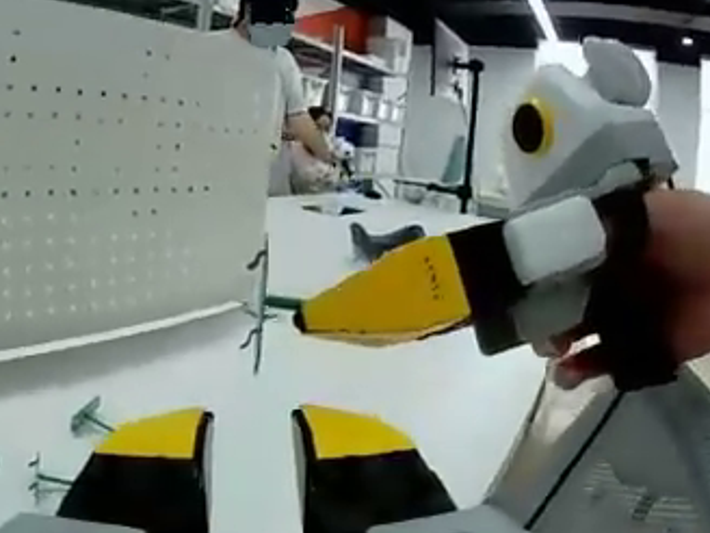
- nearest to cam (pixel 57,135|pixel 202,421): pixel 202,421
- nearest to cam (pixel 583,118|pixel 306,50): pixel 583,118
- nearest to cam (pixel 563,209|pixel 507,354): pixel 563,209
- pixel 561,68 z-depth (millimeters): 181
